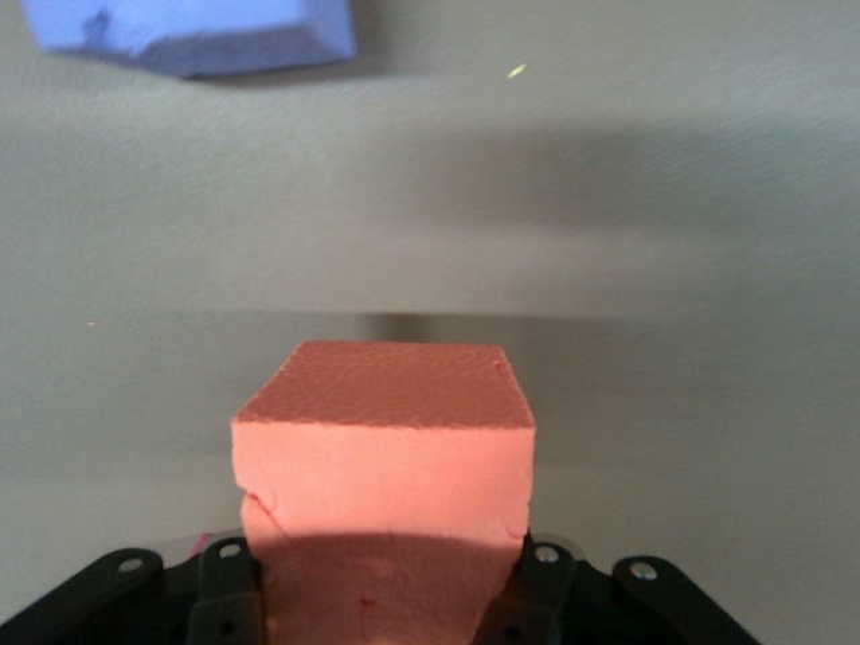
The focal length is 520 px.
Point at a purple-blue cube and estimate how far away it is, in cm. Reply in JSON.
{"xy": [200, 35], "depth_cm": 11.8}
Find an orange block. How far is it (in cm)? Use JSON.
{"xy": [383, 449], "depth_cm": 9.7}
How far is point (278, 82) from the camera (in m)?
0.169
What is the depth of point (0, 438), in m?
0.221
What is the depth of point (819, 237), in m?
0.178
